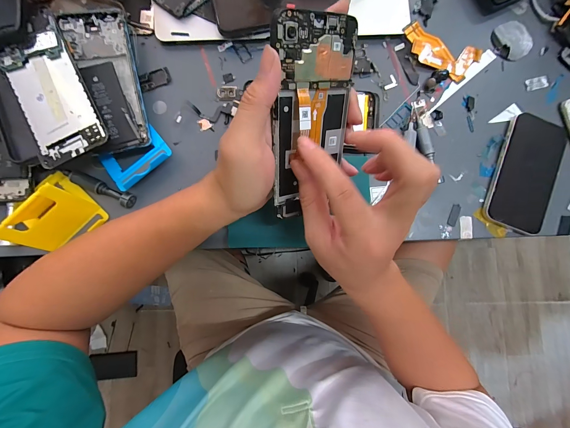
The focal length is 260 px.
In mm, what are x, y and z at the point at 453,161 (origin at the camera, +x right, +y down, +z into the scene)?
(217, -68, 335)

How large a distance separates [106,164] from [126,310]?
0.882 meters

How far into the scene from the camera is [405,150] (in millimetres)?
163

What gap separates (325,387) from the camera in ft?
0.921

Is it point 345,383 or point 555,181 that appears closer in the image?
point 345,383

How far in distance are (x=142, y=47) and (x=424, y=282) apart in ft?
2.012

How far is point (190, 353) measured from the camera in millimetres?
526

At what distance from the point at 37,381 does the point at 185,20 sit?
0.401 meters

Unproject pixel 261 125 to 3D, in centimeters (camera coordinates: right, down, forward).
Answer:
(-1.7, -6.4, 18.7)

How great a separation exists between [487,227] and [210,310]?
1.581 ft

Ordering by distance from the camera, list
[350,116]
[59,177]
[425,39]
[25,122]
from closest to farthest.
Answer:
[350,116], [25,122], [59,177], [425,39]

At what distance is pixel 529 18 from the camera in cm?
35.7

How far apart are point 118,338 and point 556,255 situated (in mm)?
1804

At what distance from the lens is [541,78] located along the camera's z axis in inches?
13.74

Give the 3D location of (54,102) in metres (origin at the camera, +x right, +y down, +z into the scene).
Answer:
(-0.235, -0.114, 0.266)

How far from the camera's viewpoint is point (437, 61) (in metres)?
0.341

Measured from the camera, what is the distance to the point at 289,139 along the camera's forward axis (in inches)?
8.52

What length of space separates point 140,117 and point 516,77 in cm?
48.5

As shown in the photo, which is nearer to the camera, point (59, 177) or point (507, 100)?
point (59, 177)

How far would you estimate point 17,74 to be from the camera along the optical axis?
267mm

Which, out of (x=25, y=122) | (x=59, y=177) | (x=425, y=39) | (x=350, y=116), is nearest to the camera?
(x=350, y=116)

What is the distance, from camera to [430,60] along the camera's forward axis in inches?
13.45

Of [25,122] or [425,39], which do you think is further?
[425,39]
